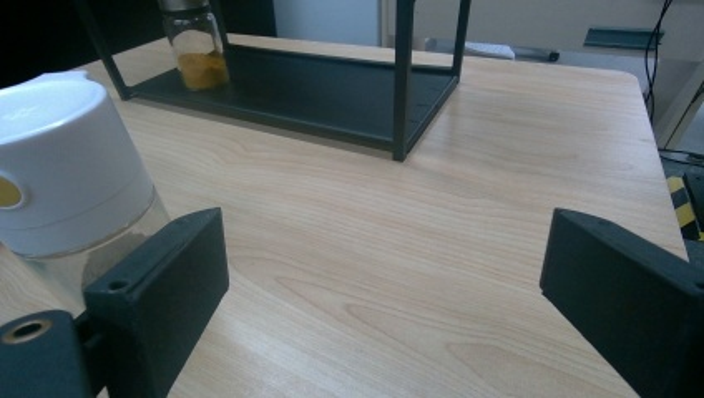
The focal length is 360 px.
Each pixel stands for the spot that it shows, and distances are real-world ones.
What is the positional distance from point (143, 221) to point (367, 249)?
0.435 feet

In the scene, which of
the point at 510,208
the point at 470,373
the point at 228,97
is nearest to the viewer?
the point at 470,373

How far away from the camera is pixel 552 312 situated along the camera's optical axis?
0.639ft

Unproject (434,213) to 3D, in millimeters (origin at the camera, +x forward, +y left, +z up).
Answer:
(264, -60, -10)

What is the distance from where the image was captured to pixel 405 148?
0.319 m

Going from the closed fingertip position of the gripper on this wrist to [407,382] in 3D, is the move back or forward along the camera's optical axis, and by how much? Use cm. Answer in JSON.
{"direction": "forward", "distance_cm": 5.8}

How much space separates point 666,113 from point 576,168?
1.401 metres

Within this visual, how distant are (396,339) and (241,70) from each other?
44.4 centimetres

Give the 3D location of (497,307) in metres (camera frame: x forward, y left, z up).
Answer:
(0.199, -0.080, -0.060)

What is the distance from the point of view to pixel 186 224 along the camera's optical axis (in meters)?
0.081

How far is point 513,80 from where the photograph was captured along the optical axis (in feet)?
1.466

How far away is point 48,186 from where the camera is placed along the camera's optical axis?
4.85 inches

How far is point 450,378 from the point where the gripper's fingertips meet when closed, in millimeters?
104

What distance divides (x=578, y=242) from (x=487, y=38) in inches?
59.09

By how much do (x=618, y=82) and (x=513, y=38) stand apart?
41.24 inches

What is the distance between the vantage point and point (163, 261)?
0.067 metres

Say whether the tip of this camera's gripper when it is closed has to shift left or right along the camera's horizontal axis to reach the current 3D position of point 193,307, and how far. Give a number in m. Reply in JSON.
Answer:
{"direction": "left", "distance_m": 0.042}

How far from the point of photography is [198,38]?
1.362 feet

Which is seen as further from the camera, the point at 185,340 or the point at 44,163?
the point at 44,163

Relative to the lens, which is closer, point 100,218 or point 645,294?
point 645,294

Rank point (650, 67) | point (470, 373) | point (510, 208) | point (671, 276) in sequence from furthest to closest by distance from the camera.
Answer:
point (650, 67)
point (510, 208)
point (470, 373)
point (671, 276)

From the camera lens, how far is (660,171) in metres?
0.288

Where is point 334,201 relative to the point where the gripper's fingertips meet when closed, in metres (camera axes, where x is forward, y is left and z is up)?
(0.168, 0.022, 0.005)

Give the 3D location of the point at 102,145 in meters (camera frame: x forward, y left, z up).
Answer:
(0.133, 0.093, 0.020)

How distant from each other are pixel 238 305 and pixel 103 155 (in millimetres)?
111

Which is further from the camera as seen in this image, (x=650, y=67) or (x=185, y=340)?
(x=650, y=67)

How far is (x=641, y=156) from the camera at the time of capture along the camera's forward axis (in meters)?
0.304
